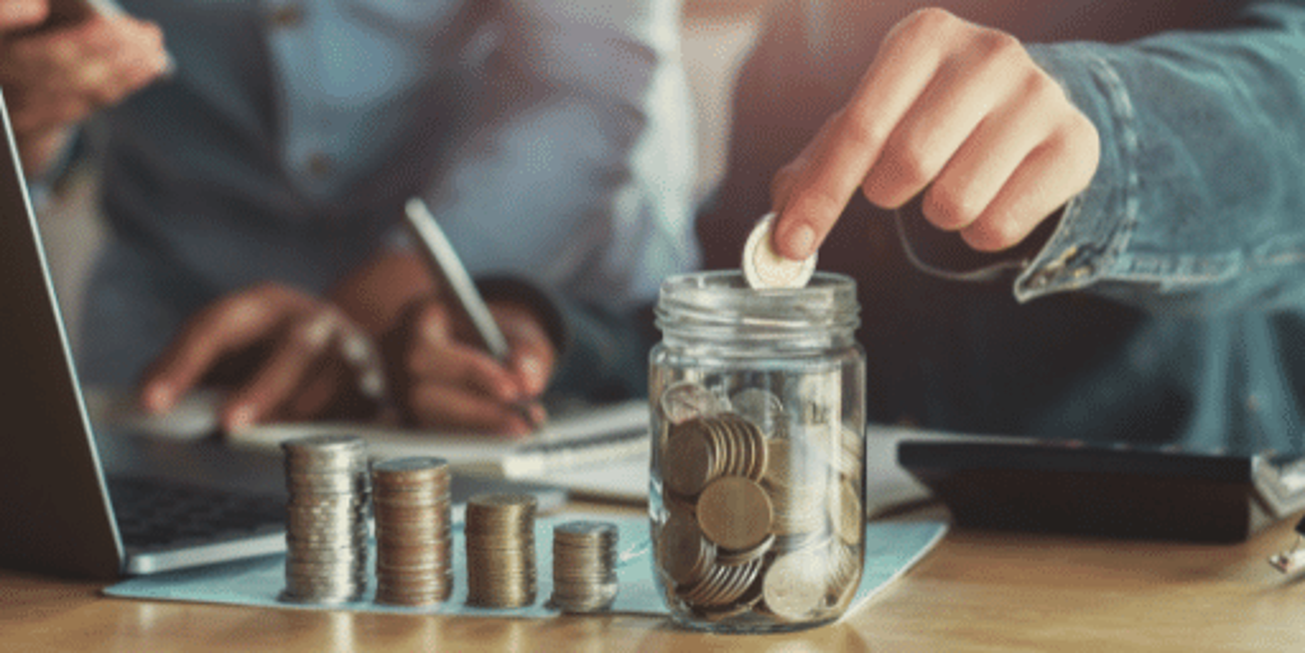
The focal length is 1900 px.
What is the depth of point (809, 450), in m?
0.60
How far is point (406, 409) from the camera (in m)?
1.02
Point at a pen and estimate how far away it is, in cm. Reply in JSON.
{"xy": [457, 281], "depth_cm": 99.8}
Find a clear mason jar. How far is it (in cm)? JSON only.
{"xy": [758, 452], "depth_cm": 59.0}
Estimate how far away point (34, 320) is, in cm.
63.2
